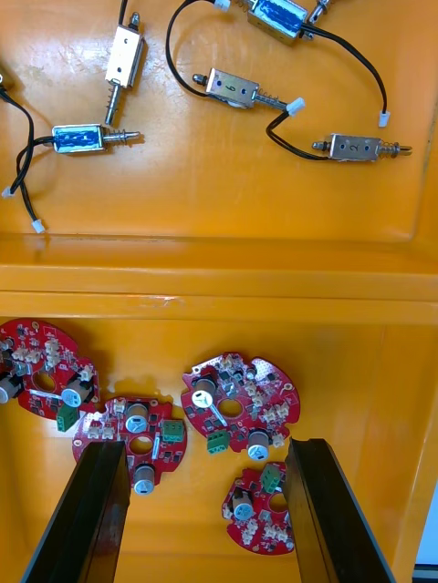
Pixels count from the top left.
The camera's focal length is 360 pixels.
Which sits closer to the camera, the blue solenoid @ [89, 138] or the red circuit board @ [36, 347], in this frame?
The blue solenoid
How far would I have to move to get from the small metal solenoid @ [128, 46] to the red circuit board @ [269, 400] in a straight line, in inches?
9.8 in
